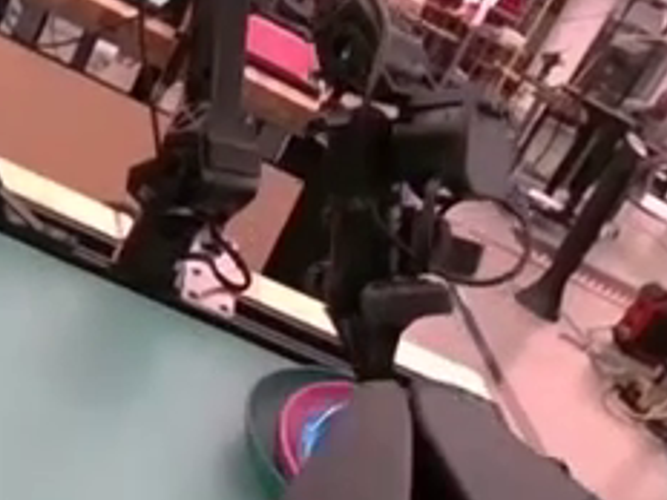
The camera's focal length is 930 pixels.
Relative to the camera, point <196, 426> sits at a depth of 670 millimeters.
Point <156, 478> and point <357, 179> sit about 247 millimeters from each other.
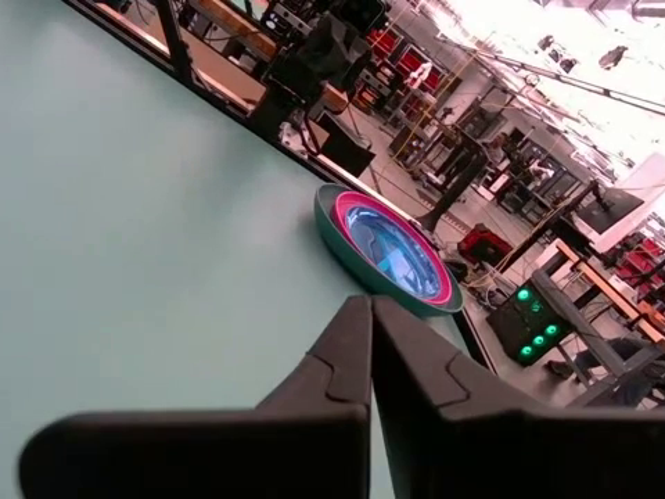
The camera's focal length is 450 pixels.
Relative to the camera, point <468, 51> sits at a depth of 5093 millimeters.
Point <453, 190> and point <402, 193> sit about 555 millimeters from each other.
